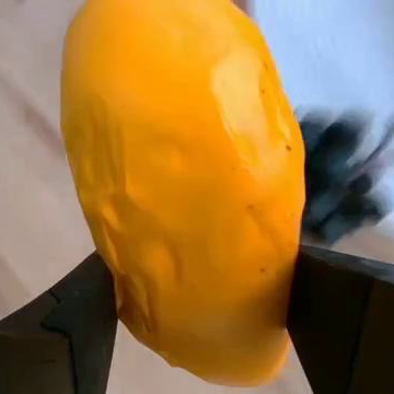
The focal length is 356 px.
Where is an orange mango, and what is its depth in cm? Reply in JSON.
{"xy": [185, 187], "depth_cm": 7.8}
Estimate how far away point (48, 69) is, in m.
0.259
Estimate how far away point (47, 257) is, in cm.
25.4
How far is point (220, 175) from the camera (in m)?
0.076
